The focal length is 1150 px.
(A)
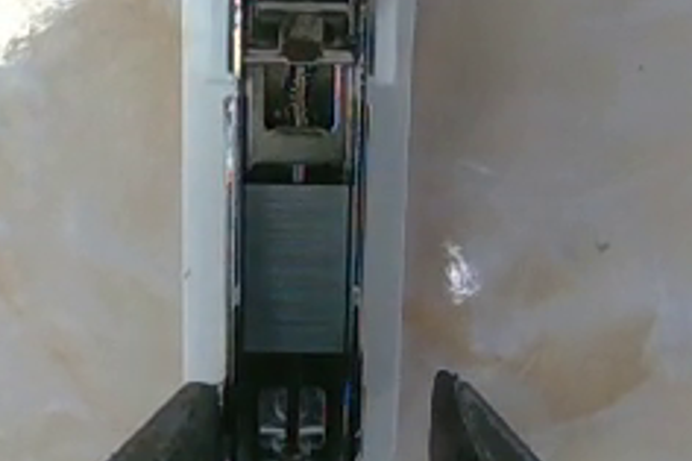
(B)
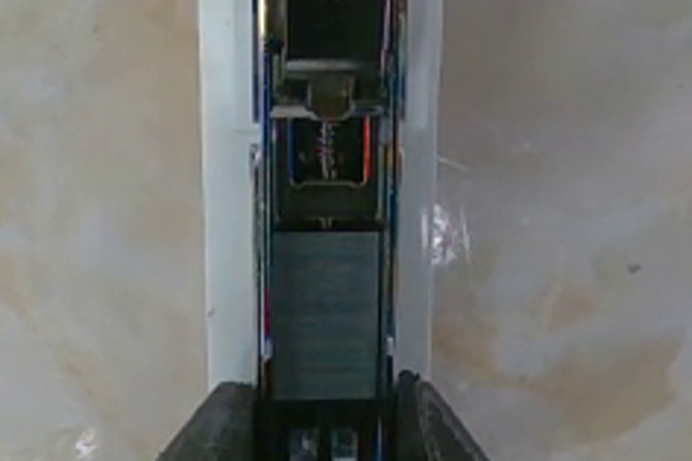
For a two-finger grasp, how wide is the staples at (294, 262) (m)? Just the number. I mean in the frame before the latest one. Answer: 0.012
